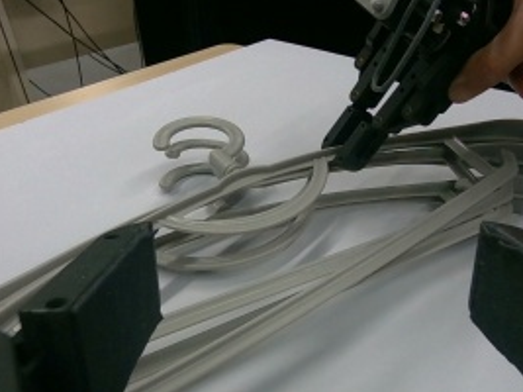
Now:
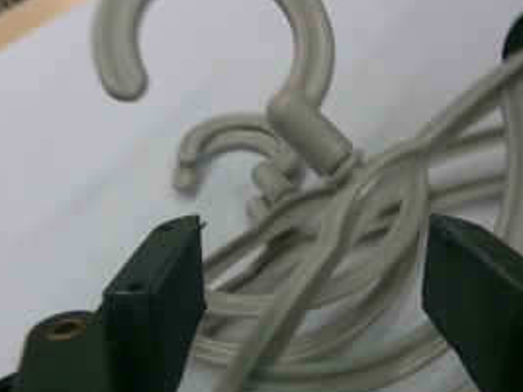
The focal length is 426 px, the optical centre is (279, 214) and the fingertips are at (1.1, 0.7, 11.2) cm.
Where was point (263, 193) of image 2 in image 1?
[216, 174]
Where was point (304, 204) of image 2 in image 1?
[247, 177]
